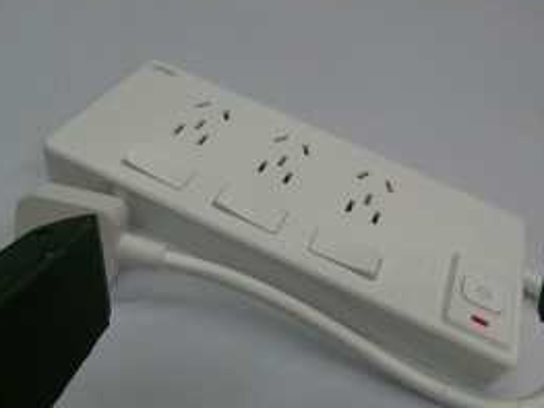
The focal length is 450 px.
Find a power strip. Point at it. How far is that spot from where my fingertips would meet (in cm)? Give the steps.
Where the fingertips would meet: pixel (334, 251), depth ≈ 11.2 cm
Power strip: pixel (243, 187), depth ≈ 19.3 cm
Ahead = object depth - fingertip depth = 19.3 - 11.2 = 8.1 cm
Right of the fingertips ≈ -3.2 cm
Down from the fingertips ≈ -2.3 cm
Total distance = √(ahead² + right² + down²) = √(8.1² + (-3.2)² + (-2.3)²) = 9.0 cm
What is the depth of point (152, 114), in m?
0.210
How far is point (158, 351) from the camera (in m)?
0.165
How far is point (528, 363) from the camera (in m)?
0.197
